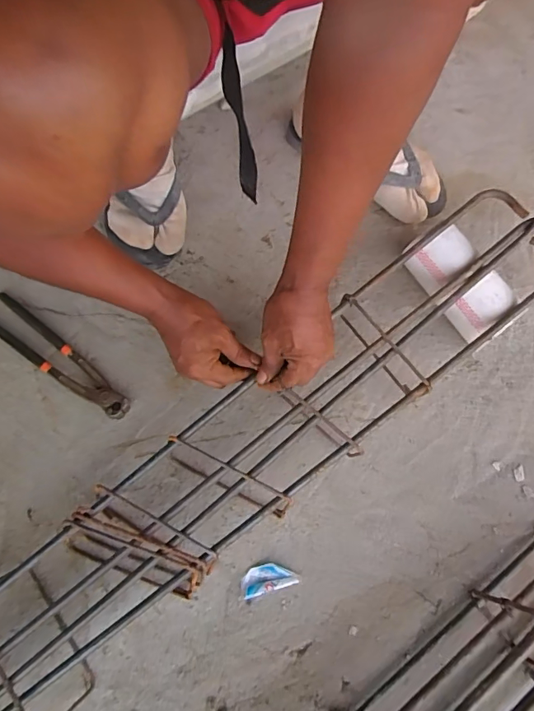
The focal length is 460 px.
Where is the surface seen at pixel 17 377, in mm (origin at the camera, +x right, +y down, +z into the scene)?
(-306, 27, 564)

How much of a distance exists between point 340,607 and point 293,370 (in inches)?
10.55

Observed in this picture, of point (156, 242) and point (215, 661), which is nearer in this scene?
point (215, 661)

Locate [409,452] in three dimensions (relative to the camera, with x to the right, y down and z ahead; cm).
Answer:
(16.9, 11.5, 54.6)

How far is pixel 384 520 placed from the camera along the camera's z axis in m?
0.523

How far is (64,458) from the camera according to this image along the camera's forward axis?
535 mm

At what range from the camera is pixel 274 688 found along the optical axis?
46.8 centimetres

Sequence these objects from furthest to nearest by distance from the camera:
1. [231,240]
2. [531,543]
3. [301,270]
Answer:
[231,240] > [531,543] > [301,270]

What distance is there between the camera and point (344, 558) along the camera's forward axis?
0.510 meters

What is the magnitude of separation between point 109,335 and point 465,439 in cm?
45.9

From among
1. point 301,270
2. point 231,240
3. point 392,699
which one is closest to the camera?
point 301,270

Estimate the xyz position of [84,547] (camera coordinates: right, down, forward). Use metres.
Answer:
(-0.201, 0.212, 0.506)

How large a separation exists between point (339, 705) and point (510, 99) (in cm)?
88.2

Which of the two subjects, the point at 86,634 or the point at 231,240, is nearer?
the point at 86,634

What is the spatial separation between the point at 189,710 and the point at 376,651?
0.200m

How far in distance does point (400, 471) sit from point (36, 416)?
17.20 inches

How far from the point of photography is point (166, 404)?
22.04 inches

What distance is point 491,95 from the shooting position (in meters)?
0.782

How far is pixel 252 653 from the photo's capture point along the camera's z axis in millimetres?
479

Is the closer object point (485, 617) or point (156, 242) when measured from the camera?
point (485, 617)

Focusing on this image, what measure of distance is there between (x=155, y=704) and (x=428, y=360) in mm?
490

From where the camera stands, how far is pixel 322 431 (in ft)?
1.803

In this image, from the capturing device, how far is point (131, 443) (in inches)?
21.41
